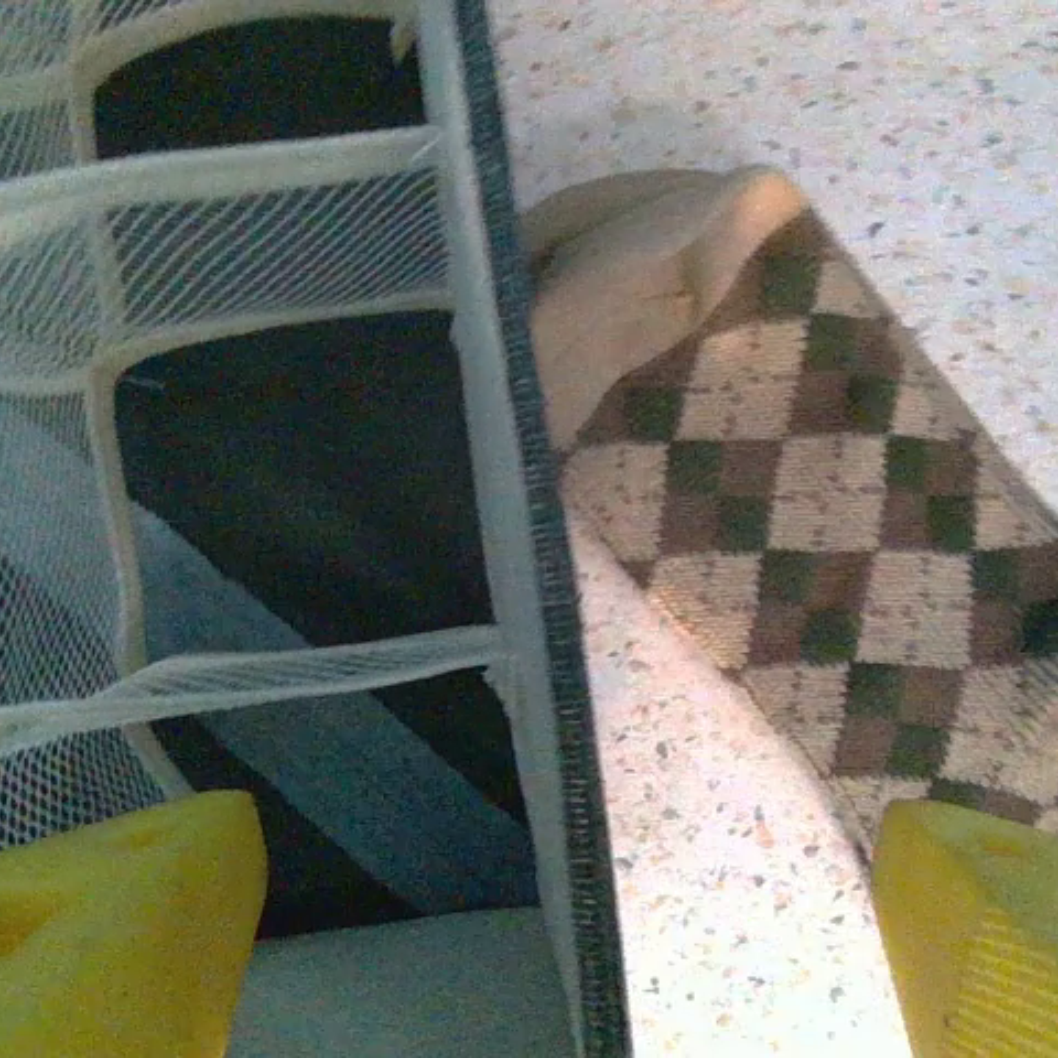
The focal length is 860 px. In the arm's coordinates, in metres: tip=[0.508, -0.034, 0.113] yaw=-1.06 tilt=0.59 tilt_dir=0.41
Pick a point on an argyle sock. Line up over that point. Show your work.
Argyle sock: pixel (818, 532)
Where the gripper would land: (564, 843)
Error right in the picture ~ 0.060 m
Error up in the picture ~ 0.043 m
Picture right, in the arm's axes = (cos(yaw), sin(yaw)) = (cos(-1.06), sin(-1.06)) = (0.489, -0.872)
Picture up, in the arm's axes = (-sin(yaw), cos(yaw)) = (0.872, 0.489)
Move = error right * picture right + error up * picture up = 0.060 * (0.489, -0.872) + 0.043 * (0.872, 0.489) = (0.067, -0.031) m
Goal = tip + move = (0.508, -0.034) + (0.067, -0.031) = (0.575, -0.065) m
Distance to move = sqrt(0.067**2 + (-0.031)**2) = 0.074 m
Already lined up (within 0.02 m)? 0.074 >= 0.02, so no
